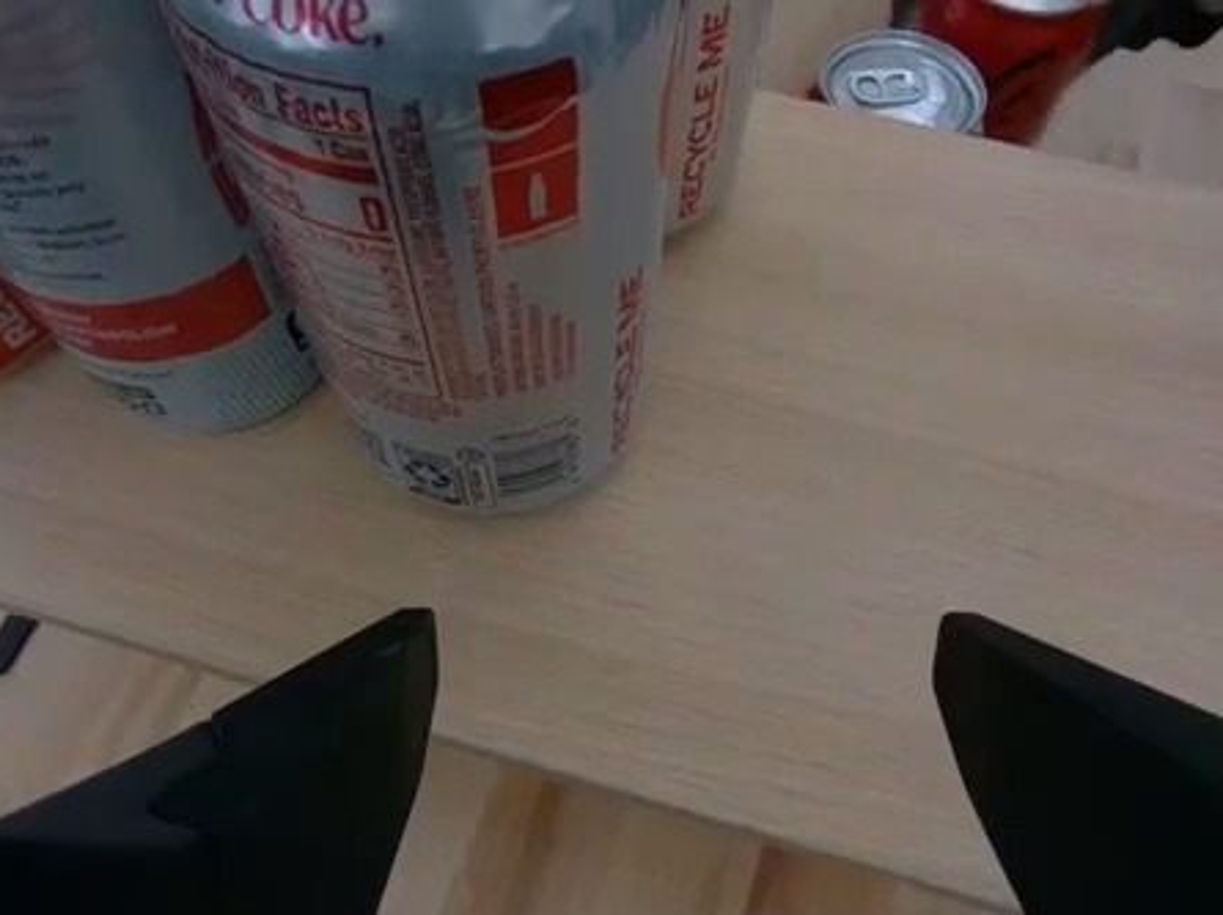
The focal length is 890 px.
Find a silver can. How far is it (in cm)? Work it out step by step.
Pixel: (897, 78)
Edges: (832, 58), (984, 95)
Span in the image = √((984 - 832)² + (95 - 58)²) = 156 px
Actual span ≈ 5.2 cm
Depth = focal length × actual span / span in the image = 890 × 5.2 / 156 = 29.7 cm
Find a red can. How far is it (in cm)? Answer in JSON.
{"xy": [1026, 39], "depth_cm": 30.6}
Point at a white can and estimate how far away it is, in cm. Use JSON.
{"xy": [721, 56], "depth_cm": 17.5}
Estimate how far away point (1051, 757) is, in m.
0.083
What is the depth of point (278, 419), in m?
0.198
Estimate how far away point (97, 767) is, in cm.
30.6
